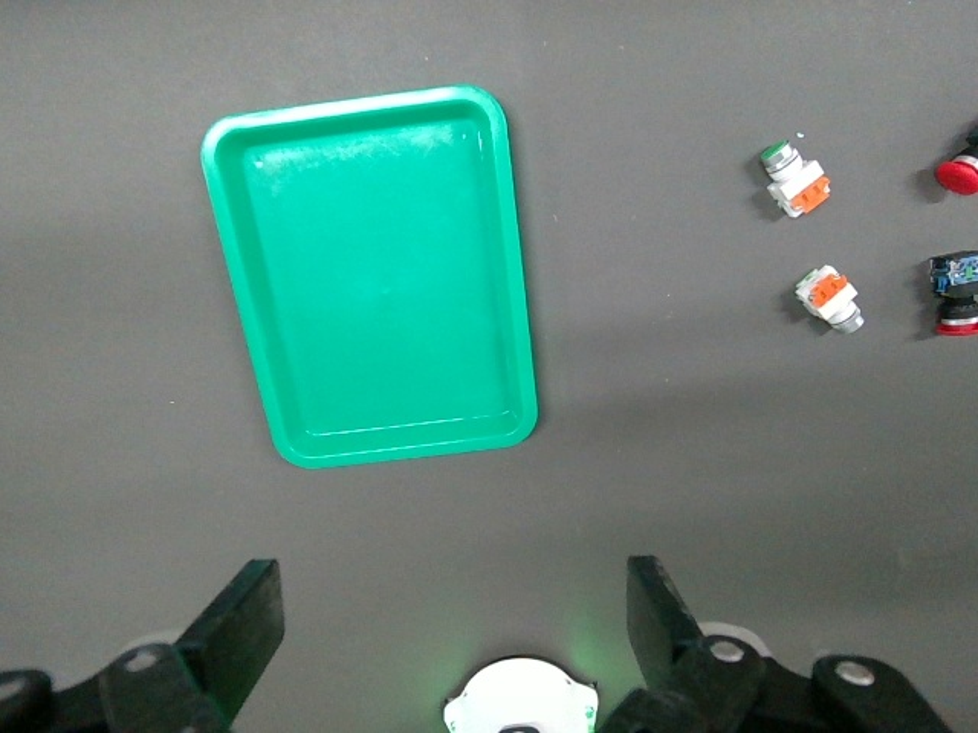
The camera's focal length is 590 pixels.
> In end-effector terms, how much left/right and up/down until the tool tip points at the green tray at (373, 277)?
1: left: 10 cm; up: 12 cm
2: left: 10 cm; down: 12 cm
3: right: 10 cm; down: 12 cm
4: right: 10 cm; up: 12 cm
1
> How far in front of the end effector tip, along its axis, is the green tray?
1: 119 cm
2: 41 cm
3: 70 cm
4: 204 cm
2
